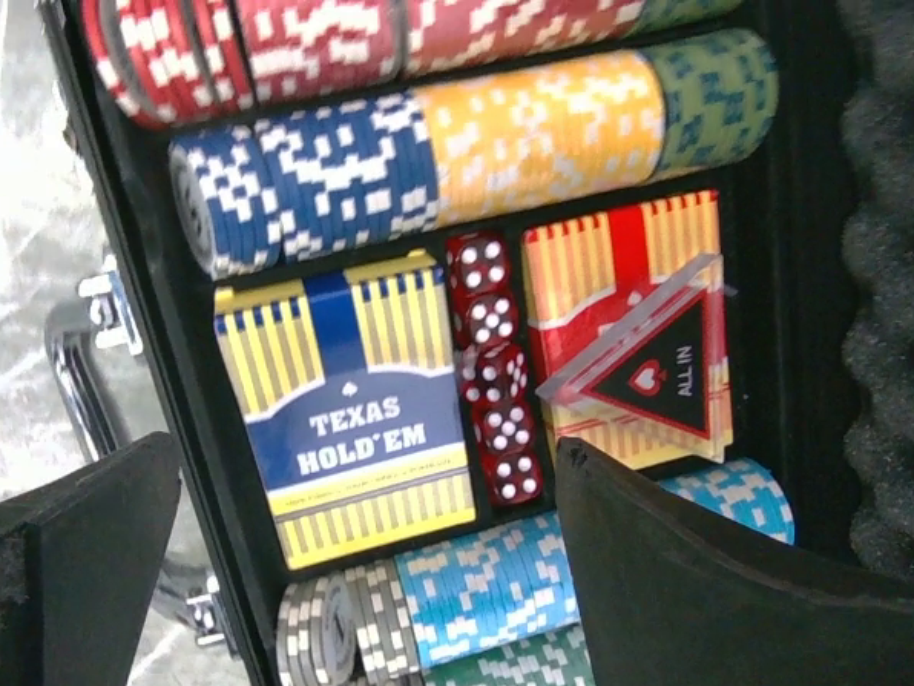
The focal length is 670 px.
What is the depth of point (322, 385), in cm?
19.9
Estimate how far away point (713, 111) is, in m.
0.188
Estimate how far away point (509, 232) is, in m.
0.210
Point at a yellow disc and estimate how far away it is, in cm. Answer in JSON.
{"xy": [546, 131], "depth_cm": 18.1}
